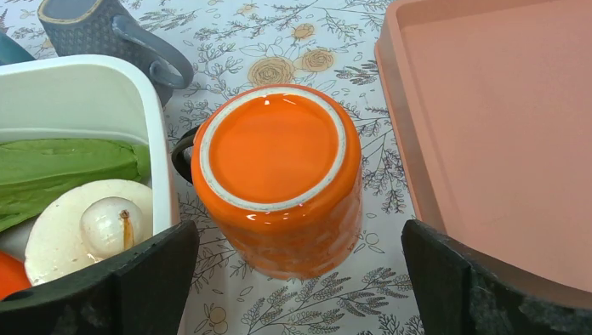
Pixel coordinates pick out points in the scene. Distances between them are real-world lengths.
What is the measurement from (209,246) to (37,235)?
95 mm

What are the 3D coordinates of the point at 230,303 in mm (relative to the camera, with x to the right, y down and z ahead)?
(-40, 84, 222)

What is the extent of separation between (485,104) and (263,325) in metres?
0.209

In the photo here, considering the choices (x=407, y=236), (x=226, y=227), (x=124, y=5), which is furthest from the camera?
(x=124, y=5)

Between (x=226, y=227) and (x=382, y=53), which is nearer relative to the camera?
(x=226, y=227)

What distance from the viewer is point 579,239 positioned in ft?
0.669

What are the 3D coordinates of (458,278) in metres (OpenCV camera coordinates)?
(0.044, 0.030, 0.096)

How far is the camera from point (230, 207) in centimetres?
16.1

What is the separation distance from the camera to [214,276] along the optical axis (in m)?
0.231

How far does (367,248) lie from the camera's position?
22.9cm

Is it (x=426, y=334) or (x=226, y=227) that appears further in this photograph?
(x=226, y=227)

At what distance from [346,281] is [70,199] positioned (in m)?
0.170

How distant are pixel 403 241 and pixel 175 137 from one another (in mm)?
205

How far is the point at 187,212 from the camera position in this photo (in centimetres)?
25.7

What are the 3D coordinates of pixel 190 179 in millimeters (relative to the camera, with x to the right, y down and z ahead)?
(-68, 8, 236)

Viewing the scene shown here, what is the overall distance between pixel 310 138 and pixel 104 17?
0.174 meters

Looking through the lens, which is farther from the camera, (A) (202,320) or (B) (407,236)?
(A) (202,320)

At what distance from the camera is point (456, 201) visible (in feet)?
0.730

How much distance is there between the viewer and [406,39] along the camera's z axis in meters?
0.289

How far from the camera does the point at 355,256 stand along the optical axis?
0.746ft

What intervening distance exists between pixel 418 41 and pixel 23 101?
28.3cm

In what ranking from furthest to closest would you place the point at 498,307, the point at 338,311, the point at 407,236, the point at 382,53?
the point at 382,53, the point at 338,311, the point at 407,236, the point at 498,307

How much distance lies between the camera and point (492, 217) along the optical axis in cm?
21.6
